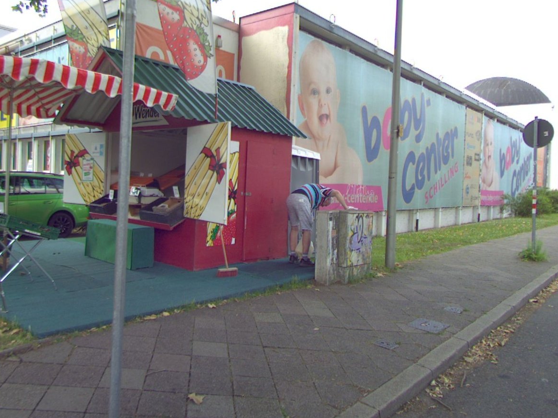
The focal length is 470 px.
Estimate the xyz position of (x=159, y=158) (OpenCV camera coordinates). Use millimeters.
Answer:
(-2349, -961, 9012)

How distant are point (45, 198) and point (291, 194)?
581 centimetres

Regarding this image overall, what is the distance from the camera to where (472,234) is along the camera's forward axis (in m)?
15.7

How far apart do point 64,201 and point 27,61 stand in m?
4.66

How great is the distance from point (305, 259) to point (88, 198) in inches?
153

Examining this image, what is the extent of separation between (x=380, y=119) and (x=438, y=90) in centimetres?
817

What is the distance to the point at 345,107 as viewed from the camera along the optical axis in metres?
18.2

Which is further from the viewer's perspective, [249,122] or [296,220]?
[296,220]

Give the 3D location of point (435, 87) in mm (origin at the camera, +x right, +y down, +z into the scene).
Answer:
(8200, -6253, 26269)

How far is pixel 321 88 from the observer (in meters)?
16.7

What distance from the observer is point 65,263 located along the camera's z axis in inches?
253

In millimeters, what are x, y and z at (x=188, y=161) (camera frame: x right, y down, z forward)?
(-1283, -642, 6536)

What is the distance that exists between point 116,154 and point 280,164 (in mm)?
2959

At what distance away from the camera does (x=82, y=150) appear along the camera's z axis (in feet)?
26.3

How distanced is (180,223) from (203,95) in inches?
76.2

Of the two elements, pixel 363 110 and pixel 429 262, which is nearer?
pixel 429 262

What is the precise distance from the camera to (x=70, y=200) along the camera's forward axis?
26.9 ft

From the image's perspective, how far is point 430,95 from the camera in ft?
82.4

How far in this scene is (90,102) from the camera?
7.35 m

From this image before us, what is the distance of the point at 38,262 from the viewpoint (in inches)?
253

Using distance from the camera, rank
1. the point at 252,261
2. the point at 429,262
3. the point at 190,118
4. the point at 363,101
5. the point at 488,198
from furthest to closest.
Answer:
the point at 488,198
the point at 363,101
the point at 429,262
the point at 252,261
the point at 190,118

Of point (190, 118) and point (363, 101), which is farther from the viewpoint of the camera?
point (363, 101)

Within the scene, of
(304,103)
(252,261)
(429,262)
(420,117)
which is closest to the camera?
(252,261)
